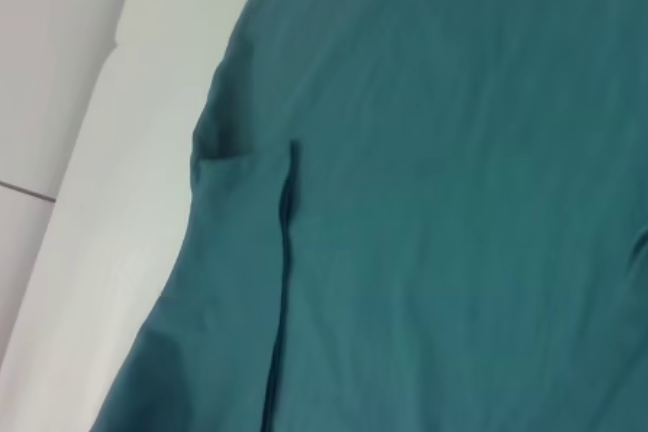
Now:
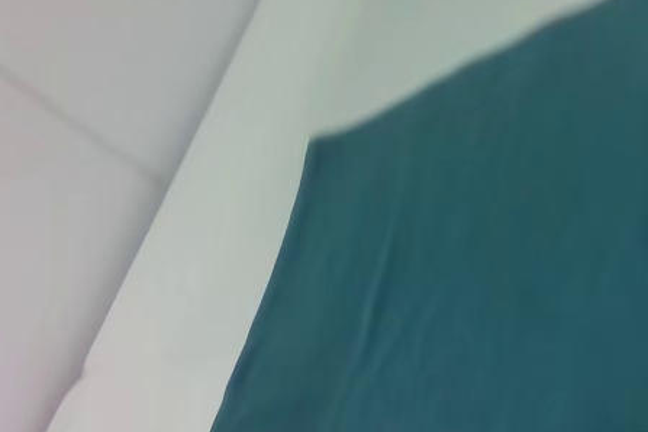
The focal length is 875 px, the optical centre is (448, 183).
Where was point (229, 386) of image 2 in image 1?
[241, 44]
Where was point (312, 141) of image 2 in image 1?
out of view
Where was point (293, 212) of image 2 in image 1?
out of view
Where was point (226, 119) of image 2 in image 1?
out of view
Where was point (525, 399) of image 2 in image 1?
[511, 2]
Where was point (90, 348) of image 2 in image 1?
[113, 37]
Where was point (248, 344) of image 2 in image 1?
[255, 4]
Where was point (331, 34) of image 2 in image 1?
out of view
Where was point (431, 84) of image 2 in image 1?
out of view
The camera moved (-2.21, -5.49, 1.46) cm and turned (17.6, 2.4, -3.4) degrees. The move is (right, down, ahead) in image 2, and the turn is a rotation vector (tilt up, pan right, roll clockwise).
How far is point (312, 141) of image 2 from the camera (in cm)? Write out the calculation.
Same point in image 1: out of view, so can't triangulate
Depth ≈ 75.0 cm
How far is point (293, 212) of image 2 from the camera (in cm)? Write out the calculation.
Same point in image 1: out of view, so can't triangulate
Depth ≈ 69.7 cm
